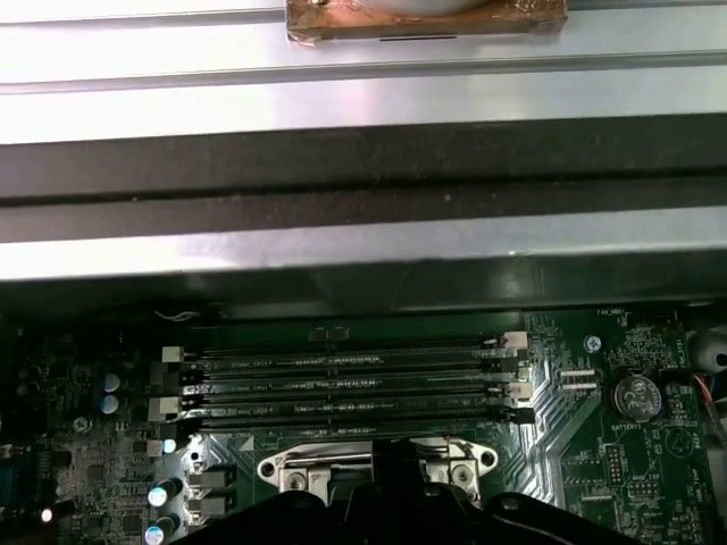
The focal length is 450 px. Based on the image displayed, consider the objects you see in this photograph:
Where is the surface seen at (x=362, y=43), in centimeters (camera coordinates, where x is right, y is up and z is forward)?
(0.0, 13.1, 24.9)

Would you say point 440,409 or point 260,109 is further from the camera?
point 260,109

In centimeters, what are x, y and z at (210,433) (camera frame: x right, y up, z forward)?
(-6.6, -6.7, 19.5)

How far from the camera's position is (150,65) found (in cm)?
25.0

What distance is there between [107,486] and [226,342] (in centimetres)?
7.9

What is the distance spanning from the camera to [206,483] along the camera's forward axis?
18.5 centimetres

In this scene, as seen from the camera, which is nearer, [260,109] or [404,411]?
[404,411]

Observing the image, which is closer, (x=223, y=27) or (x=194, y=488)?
(x=194, y=488)

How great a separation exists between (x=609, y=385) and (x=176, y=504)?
0.195m

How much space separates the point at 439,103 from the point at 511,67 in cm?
4.6

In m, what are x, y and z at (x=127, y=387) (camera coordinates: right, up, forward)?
(-0.105, -0.049, 0.199)

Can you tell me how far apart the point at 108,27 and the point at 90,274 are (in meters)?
0.264

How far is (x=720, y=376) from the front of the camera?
197mm

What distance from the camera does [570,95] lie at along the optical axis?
0.802ft

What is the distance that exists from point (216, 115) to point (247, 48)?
0.041m

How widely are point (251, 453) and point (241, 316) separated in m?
0.060

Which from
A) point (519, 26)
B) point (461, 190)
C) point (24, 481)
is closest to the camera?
point (461, 190)

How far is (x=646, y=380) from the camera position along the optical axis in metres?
0.193

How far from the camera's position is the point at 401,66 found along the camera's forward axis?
25.0 centimetres

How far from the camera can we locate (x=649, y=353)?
0.662ft

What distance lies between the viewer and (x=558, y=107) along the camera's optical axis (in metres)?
0.244

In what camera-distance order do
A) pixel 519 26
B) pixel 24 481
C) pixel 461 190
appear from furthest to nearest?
1. pixel 519 26
2. pixel 24 481
3. pixel 461 190

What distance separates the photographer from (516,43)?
246mm
